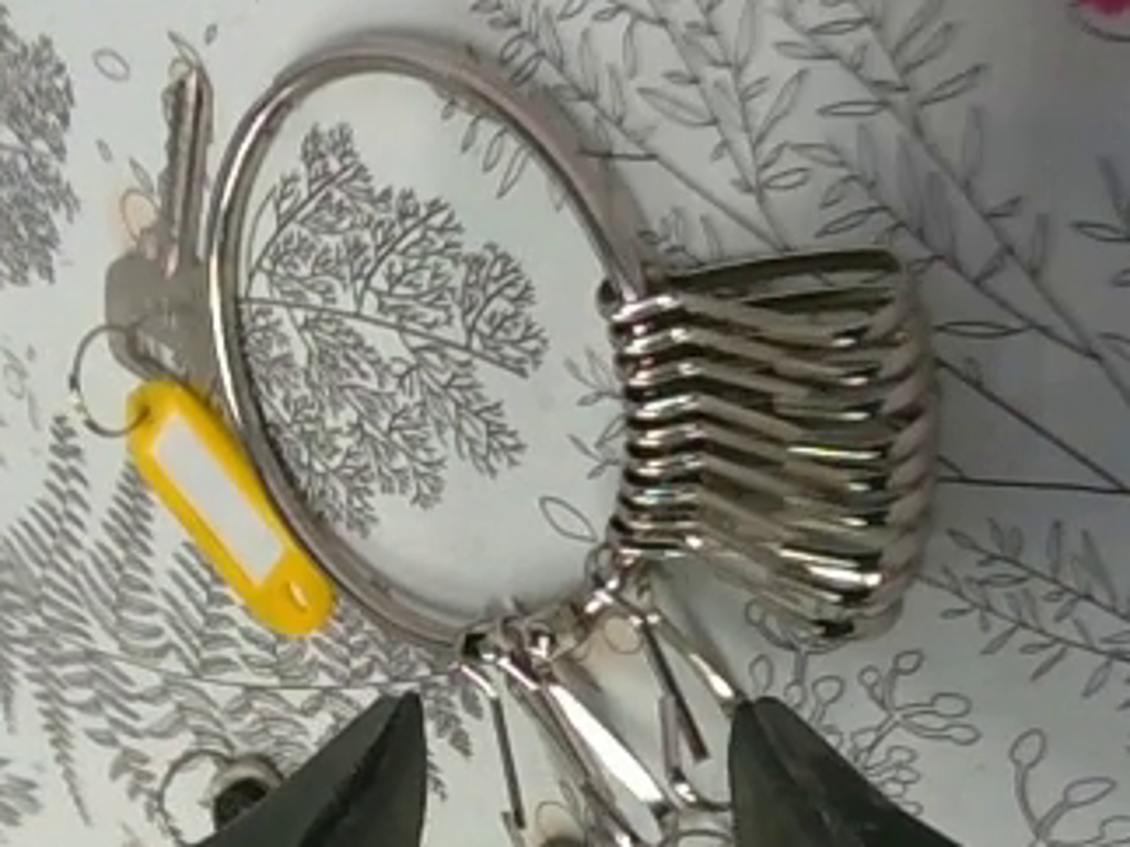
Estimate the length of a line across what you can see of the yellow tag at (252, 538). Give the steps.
Real span ≈ 4.8 cm
Edges: (136, 390), (320, 624)
Span in the image = sqrt((320 - 136)^2 + (624 - 390)^2) = 298 px
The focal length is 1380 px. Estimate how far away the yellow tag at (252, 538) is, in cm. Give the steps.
Depth = focal length * real span / span in the image = 1380 * 4.8 / 298 = 22.2 cm
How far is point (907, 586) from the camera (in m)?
0.151
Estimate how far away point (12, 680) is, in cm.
29.5
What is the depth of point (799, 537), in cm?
15.0
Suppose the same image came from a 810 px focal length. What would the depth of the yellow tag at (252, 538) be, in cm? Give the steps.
Depth = focal length * real span / span in the image = 810 * 4.8 / 298 = 13.0 cm
